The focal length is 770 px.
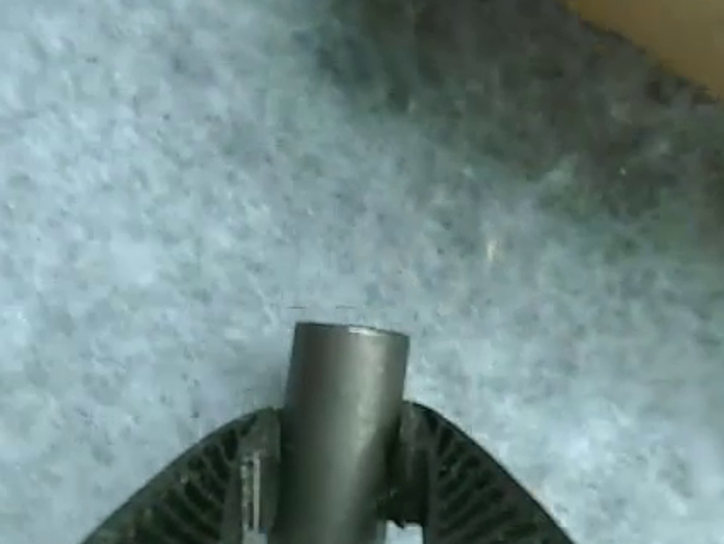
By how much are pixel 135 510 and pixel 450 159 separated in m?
0.074

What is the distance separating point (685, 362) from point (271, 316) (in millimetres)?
73

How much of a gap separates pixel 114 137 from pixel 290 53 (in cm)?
3.3

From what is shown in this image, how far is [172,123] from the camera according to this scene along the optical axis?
0.431 feet

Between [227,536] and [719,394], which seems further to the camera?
[719,394]

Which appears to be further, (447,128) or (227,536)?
(447,128)

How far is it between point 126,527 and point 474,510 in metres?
0.043

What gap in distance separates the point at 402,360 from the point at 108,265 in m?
0.055

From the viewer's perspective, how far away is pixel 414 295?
134 mm

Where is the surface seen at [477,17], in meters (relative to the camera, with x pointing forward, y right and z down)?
(0.127, 0.019, -0.042)

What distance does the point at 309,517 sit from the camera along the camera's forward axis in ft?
0.369

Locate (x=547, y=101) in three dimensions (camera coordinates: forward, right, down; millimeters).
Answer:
(129, 31, -29)

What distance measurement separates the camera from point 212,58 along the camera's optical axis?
0.130 meters

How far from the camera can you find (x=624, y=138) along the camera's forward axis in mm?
129

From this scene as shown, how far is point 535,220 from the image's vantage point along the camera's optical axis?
131 mm

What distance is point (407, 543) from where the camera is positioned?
139mm

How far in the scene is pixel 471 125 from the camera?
13.0cm

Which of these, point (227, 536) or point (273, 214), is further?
point (273, 214)

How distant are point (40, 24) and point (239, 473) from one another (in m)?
0.081

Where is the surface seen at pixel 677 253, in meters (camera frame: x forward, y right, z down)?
(0.131, 0.054, -0.003)

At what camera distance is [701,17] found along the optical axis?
0.299 ft
